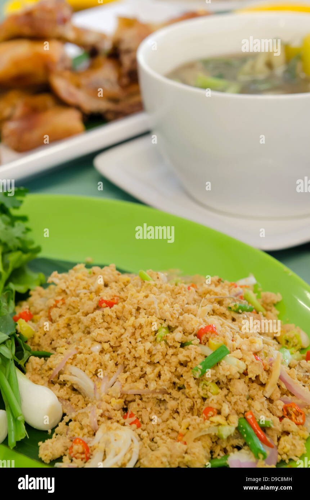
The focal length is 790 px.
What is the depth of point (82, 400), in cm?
35.2
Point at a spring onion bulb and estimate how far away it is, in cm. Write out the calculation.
Pixel: (38, 404)
Edge pixels: (16, 369), (53, 427)
Size in the image = √((53 - 16)² + (427 - 369)²) = 69 px
Real size ≈ 3.0 cm
Distance = focal length × real size / size in the image = 790 × 3.0 / 69 = 34.3 cm
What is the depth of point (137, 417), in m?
0.341
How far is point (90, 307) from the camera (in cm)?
37.0
